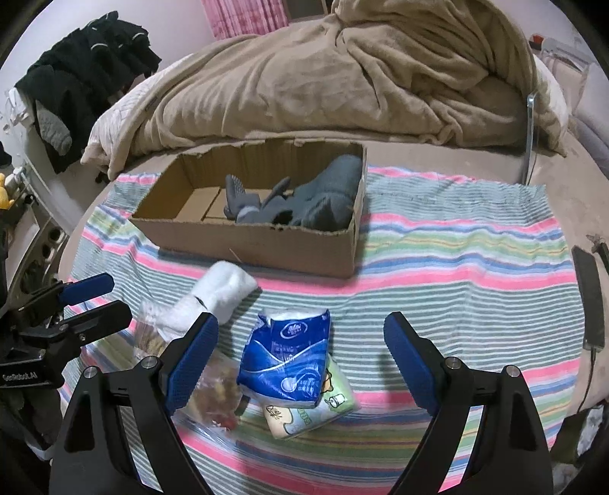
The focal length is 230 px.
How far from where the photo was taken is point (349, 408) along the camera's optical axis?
125 mm

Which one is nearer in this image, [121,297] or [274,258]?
[274,258]

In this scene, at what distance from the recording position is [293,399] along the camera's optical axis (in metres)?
0.125

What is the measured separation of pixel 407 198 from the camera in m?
0.249

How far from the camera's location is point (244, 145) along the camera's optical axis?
0.831 feet

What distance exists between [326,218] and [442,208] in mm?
174

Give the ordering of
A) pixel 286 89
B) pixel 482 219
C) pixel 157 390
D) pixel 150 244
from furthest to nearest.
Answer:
pixel 286 89, pixel 150 244, pixel 482 219, pixel 157 390

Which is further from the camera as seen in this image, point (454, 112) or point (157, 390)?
point (454, 112)

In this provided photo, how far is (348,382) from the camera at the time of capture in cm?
14.0

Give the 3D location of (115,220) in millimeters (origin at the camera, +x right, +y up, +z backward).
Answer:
(-368, 58, -356)

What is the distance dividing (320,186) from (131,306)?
0.257 meters

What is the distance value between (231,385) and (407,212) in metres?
0.244

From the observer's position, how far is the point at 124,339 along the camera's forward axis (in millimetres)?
200

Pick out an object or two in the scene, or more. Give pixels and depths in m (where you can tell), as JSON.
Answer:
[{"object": "cable", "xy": [592, 364]}, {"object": "striped towel", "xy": [457, 274], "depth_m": 0.162}, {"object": "blue tissue pack", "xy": [286, 358], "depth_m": 0.142}, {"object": "green tissue pack", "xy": [316, 411], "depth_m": 0.127}, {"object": "cardboard box", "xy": [251, 240], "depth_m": 0.182}, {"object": "rolled white sock", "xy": [217, 293], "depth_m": 0.177}]

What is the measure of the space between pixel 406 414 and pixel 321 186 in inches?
7.88

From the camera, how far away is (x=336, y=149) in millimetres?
225

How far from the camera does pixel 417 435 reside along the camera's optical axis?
0.341ft

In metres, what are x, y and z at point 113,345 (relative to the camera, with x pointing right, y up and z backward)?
(-0.220, -0.112, -0.191)
